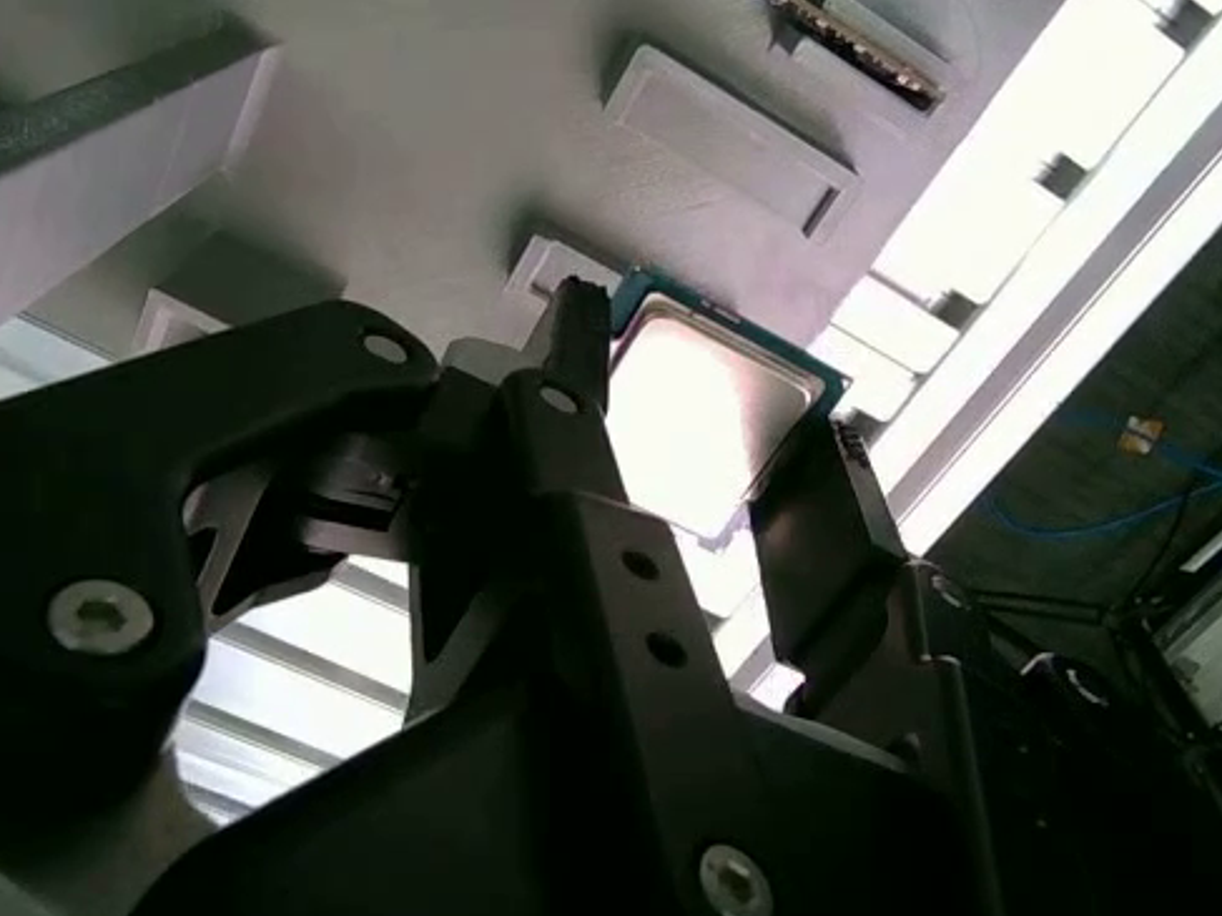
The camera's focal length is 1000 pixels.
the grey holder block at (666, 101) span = 5.7 centimetres.
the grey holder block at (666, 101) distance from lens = 21.3 centimetres.
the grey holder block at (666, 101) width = 1.6 centimetres.
